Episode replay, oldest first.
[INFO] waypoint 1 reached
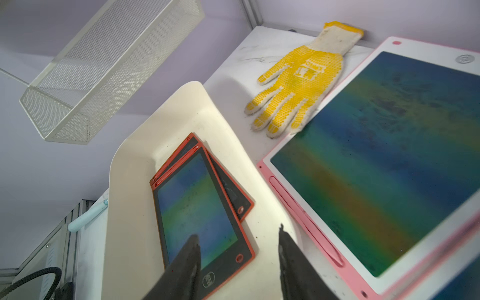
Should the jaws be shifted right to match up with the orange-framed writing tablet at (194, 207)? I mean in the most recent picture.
No.
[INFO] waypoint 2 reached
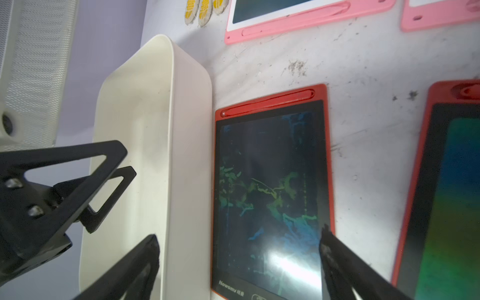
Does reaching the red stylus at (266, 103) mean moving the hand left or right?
Right, I think.
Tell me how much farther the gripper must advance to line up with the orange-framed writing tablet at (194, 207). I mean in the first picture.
It's 15.2 cm.
